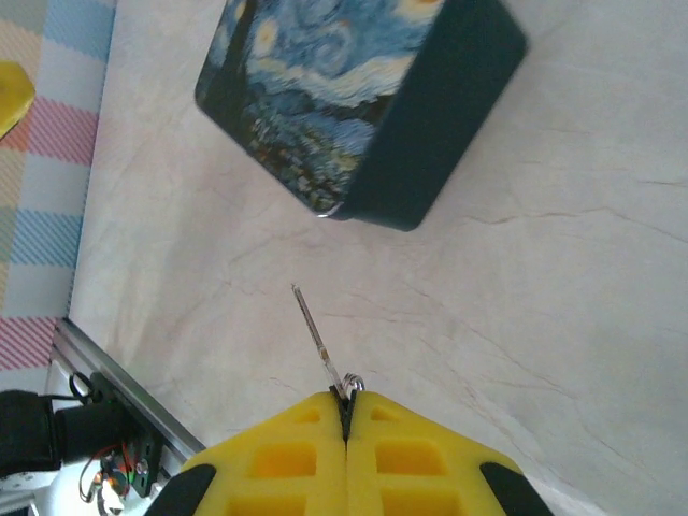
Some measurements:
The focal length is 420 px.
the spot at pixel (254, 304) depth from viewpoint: 35 centimetres
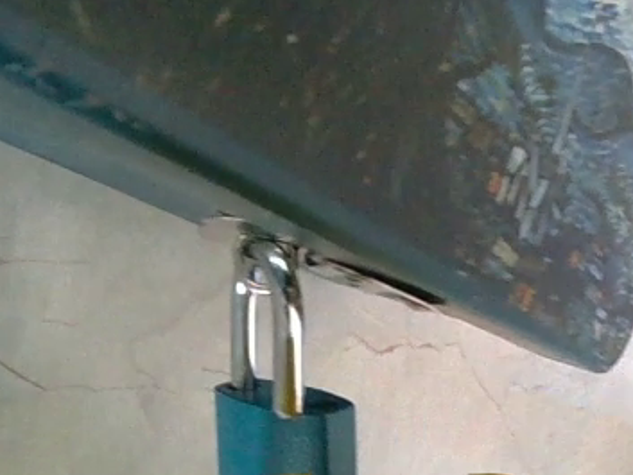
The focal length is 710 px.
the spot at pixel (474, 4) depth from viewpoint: 7 centimetres
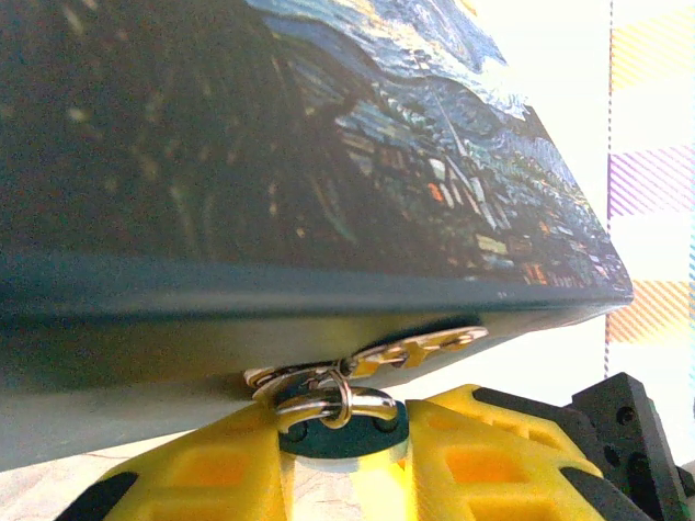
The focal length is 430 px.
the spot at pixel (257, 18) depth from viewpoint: 7 centimetres
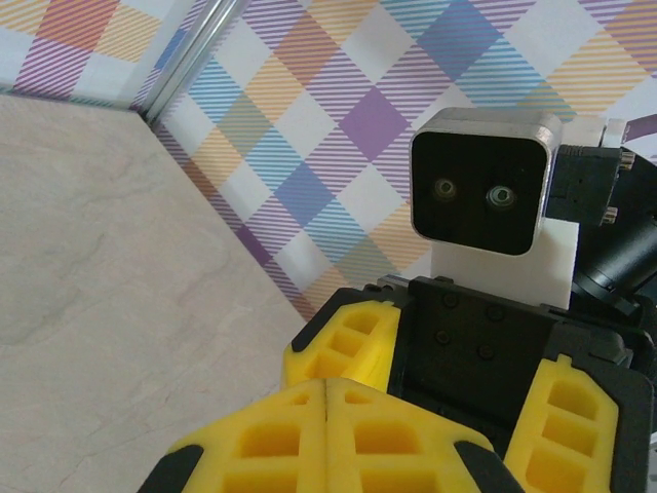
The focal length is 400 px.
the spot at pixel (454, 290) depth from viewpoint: 15 centimetres
